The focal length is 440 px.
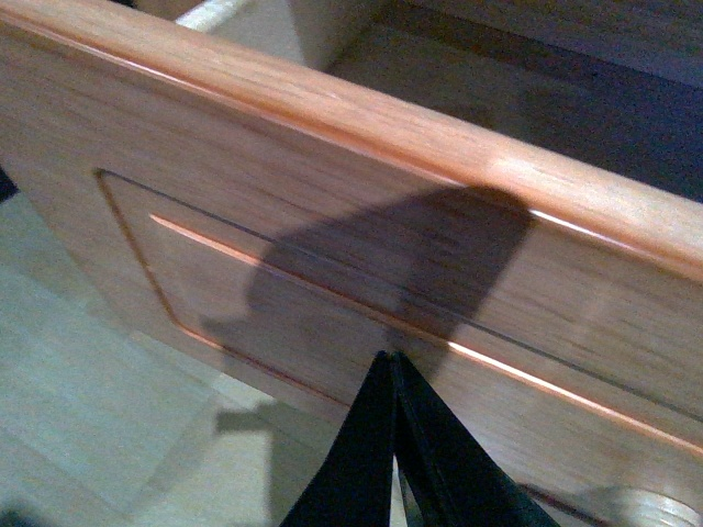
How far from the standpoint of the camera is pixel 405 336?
3.74 inches

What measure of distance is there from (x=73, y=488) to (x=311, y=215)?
514mm

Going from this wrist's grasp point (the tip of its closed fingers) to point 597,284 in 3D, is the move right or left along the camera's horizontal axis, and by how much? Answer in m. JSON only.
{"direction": "right", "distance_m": 0.028}

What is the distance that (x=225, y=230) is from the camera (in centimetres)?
9.6

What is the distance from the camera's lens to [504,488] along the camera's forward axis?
0.062 m

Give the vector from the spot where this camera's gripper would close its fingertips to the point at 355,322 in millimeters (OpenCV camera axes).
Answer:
(-7, -10, 0)

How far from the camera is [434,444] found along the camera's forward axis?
7.0 centimetres

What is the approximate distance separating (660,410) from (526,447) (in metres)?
0.037

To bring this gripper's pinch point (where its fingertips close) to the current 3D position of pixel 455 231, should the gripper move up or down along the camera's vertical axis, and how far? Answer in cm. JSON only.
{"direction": "up", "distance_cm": 2.8}

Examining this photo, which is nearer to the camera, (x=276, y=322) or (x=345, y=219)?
(x=345, y=219)

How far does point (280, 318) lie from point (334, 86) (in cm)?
6.5

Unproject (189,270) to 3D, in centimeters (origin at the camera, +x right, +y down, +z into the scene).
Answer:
(-4.5, 0.1, 12.0)

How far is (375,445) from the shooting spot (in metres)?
0.070

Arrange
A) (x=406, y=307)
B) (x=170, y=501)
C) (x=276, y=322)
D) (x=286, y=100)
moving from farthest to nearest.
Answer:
(x=170, y=501) → (x=276, y=322) → (x=406, y=307) → (x=286, y=100)

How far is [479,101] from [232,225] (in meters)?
0.224

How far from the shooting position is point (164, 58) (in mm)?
70

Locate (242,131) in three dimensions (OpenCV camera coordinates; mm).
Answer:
(-18, -22, 71)

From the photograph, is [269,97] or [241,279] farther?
[241,279]

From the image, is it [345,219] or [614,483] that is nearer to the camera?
[345,219]

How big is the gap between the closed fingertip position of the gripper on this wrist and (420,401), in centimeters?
2.2

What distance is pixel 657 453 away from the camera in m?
0.089

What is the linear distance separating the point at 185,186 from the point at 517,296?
0.067 m

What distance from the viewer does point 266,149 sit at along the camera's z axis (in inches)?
2.80

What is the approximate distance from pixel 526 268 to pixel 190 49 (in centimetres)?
6.5

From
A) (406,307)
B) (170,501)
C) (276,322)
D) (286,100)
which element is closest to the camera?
(286,100)

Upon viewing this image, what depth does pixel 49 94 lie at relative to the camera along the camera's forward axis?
86mm

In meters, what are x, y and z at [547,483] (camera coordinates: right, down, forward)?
(0.054, 0.059, 0.119)
